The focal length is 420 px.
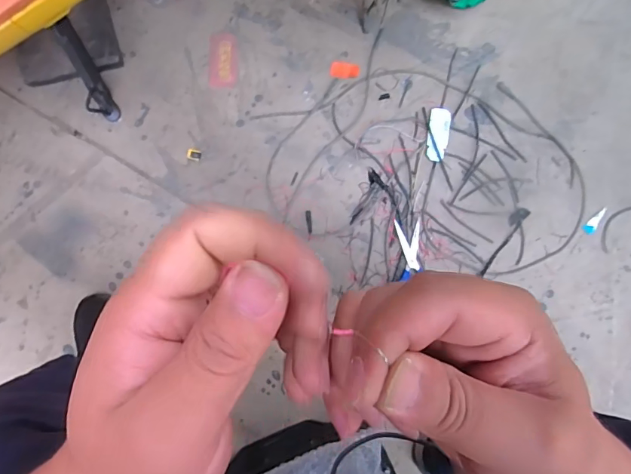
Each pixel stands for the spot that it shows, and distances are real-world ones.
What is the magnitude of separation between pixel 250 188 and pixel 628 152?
26.30 inches

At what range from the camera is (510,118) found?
2.448ft

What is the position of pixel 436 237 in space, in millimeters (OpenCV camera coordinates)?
(214, 1, 750)

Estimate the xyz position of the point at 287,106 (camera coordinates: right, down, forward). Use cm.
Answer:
(-4.8, -22.6, 73.2)

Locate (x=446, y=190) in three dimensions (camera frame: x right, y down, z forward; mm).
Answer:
(231, -82, 748)

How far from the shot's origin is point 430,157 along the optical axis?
0.742 metres

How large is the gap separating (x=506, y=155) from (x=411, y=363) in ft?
2.372

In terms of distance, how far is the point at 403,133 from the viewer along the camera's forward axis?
747 mm

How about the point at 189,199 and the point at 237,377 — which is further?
the point at 189,199

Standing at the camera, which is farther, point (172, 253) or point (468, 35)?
point (468, 35)

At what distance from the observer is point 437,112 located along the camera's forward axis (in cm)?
74.4

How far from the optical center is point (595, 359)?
0.756 meters

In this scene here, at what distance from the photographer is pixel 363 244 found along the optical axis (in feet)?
2.417

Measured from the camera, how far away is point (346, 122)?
0.739m

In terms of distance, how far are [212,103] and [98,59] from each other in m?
0.187

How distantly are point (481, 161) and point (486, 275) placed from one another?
0.660ft

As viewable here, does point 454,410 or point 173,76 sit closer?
point 454,410

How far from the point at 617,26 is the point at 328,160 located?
57.1cm

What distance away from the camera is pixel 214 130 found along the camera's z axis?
0.724 m

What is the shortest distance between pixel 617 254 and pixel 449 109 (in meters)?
0.396

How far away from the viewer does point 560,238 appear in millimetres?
759
